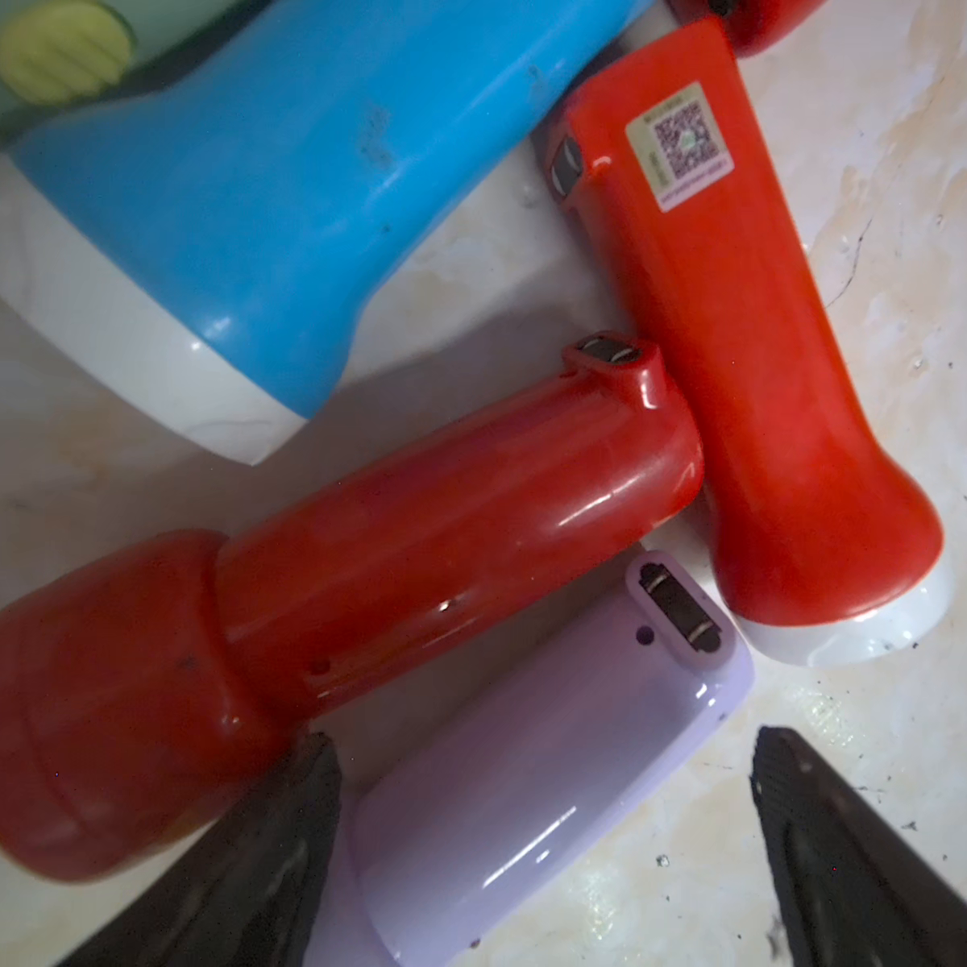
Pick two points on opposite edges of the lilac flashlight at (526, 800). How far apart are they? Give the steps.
Physical size ≈ 3.7 cm
Edges: (453, 716), (576, 857)
Size in the image = √((576 − 453)² + (857 − 716)²) = 187 px
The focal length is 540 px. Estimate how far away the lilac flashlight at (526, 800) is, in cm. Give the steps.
Distance from the camera = focal length × physical size / size in the image = 540 × 3.7 / 187 = 10.7 cm
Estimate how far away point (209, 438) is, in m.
0.073
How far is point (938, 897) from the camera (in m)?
0.063
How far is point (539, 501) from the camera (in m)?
0.094
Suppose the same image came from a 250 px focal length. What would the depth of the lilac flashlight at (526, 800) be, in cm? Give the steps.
Distance from the camera = focal length × physical size / size in the image = 250 × 3.7 / 187 = 4.9 cm
